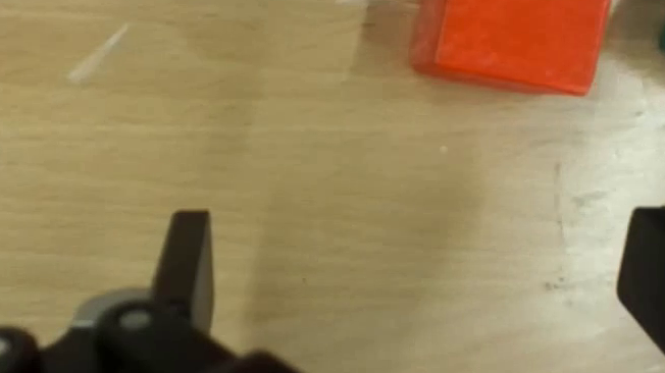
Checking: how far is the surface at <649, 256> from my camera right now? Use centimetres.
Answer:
15.5 centimetres.
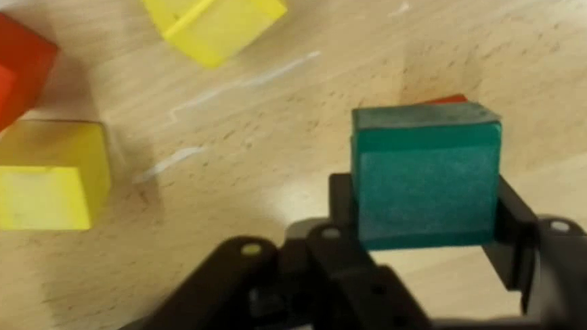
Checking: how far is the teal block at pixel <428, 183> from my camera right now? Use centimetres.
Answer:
14.5 centimetres.
